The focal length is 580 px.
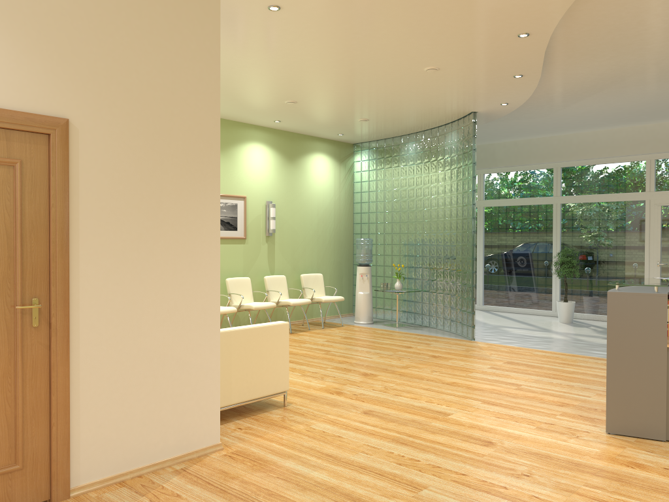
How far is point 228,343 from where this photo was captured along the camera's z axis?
15.0 feet

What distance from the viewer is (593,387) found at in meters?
5.77

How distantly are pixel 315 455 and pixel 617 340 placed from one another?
94.3 inches

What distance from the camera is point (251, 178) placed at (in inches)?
371

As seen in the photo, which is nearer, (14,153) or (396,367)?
(14,153)

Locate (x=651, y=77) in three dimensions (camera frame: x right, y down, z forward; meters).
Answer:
(3.93, -2.16, 7.20)

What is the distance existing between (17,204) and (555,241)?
10.2 m

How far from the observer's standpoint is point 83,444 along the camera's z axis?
10.9 ft

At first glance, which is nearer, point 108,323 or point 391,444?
point 108,323

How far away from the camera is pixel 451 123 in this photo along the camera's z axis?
9.22m

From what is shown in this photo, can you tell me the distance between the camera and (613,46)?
19.9 ft

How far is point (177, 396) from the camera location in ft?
12.4

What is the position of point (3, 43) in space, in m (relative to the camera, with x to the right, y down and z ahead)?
(-1.70, -1.07, 2.98)

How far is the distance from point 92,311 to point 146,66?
4.99ft

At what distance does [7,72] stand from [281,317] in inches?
288

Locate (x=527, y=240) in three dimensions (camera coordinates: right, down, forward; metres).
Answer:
(3.89, -0.20, 11.69)

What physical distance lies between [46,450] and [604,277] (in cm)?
1000

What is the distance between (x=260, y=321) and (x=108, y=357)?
6.21m

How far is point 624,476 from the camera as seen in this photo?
11.7 feet

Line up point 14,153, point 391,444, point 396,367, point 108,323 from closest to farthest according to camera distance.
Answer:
point 14,153 < point 108,323 < point 391,444 < point 396,367

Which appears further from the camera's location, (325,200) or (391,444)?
(325,200)

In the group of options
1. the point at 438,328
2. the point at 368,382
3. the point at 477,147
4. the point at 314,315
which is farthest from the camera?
the point at 477,147

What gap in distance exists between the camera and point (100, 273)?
3.38m
